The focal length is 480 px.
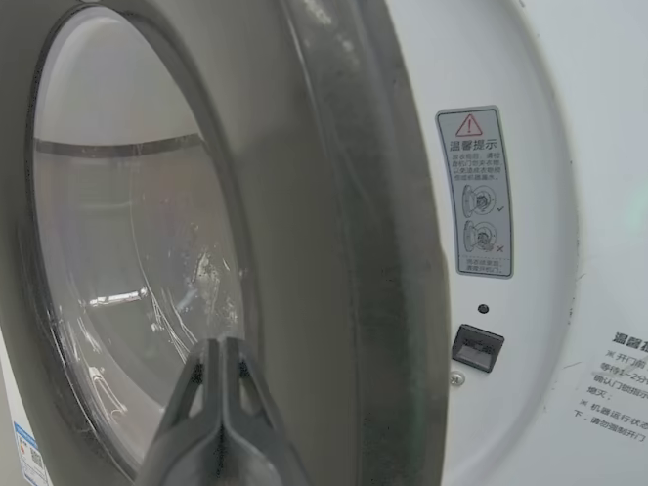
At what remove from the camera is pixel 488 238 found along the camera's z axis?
267 mm

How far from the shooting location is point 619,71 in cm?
21.4

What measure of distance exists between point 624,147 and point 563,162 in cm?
2.3

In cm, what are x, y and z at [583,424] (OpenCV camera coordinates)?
(11.8, 8.5, 25.0)

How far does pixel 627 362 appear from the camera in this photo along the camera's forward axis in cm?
23.6

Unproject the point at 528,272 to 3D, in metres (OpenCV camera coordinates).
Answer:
(0.096, 0.015, 0.262)

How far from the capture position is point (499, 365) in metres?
0.278

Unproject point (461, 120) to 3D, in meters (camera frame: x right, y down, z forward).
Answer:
(0.064, -0.058, 0.257)

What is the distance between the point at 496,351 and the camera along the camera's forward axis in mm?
277

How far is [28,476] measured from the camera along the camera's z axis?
0.587 m

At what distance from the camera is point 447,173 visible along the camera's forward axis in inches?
10.50

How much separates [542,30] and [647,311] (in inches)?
4.82

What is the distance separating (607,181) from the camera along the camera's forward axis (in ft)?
0.735

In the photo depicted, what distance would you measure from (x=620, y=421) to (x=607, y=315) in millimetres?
51

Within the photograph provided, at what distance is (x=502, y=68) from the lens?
0.241 meters

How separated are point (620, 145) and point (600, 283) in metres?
0.057

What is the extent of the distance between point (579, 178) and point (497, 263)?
0.055 metres
